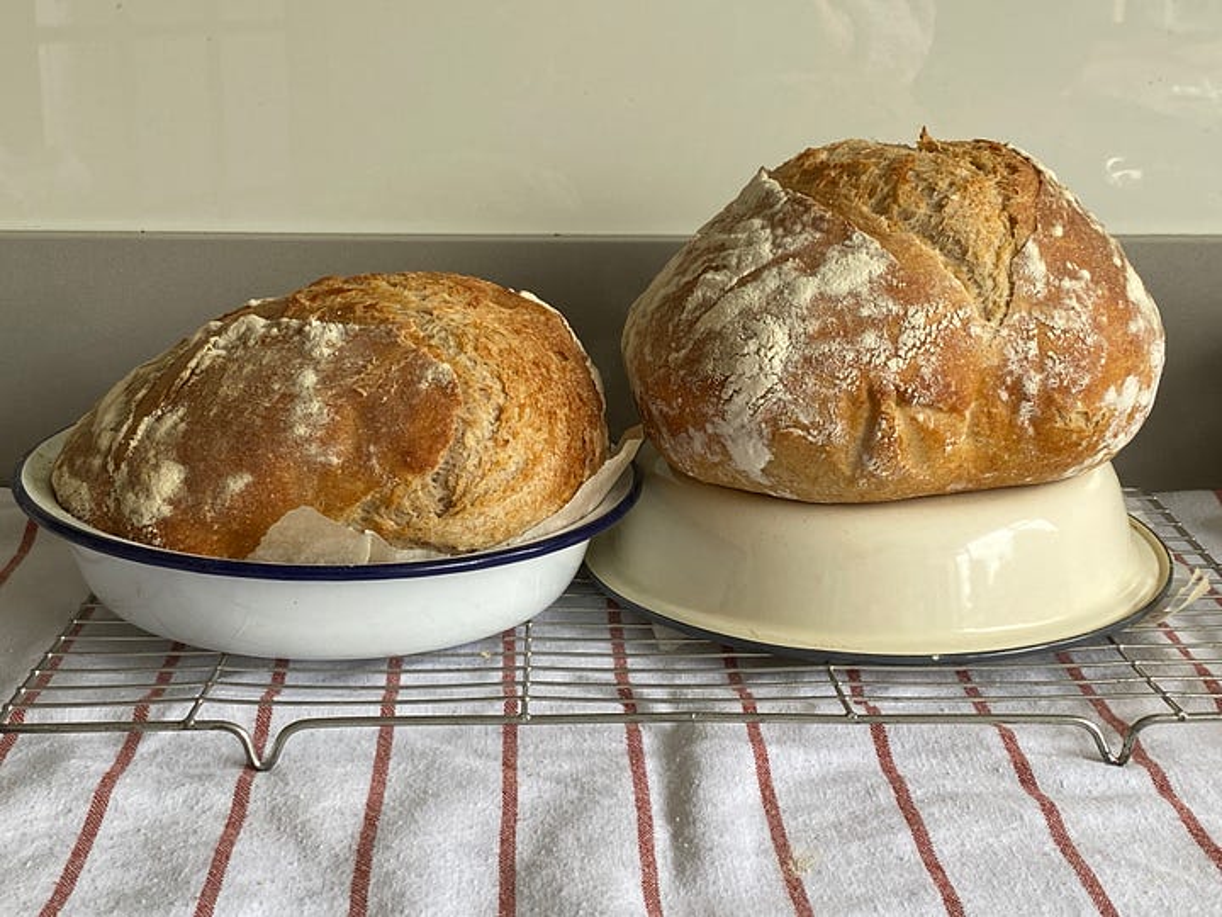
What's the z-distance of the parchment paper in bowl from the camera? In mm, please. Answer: 836
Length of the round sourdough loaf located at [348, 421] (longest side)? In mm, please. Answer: 221
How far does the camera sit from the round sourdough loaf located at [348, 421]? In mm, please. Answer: 846
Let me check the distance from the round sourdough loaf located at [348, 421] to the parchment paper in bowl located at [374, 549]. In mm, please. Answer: 53
